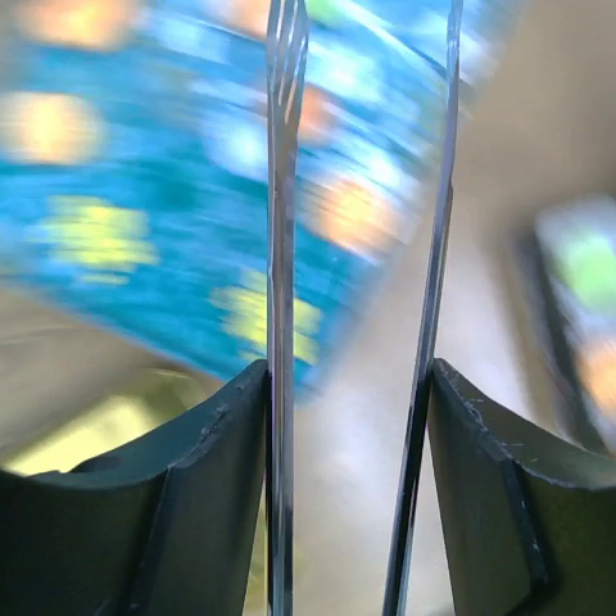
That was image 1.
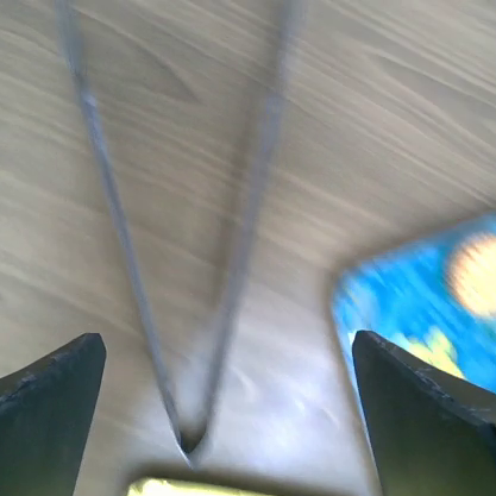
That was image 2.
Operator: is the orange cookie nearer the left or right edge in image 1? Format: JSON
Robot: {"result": "left"}
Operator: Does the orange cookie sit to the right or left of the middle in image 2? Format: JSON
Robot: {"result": "right"}
